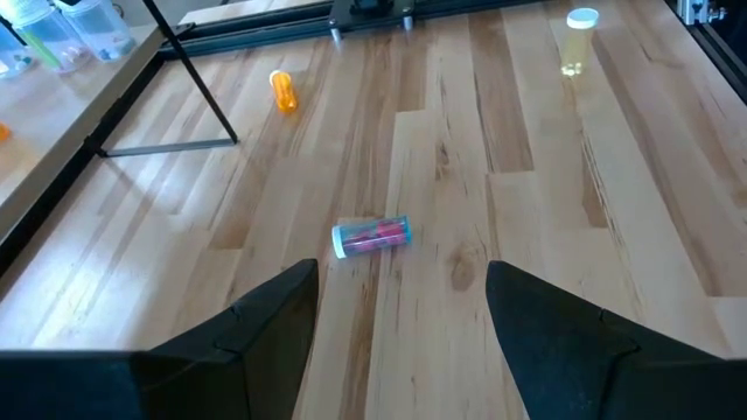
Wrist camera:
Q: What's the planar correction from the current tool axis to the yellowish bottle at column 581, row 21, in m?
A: right 0.189, then up 0.106
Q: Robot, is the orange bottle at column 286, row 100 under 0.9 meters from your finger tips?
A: yes
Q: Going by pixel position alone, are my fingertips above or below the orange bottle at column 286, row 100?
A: below
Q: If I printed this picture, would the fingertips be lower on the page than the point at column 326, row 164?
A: yes
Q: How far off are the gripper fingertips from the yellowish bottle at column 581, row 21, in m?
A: 0.378
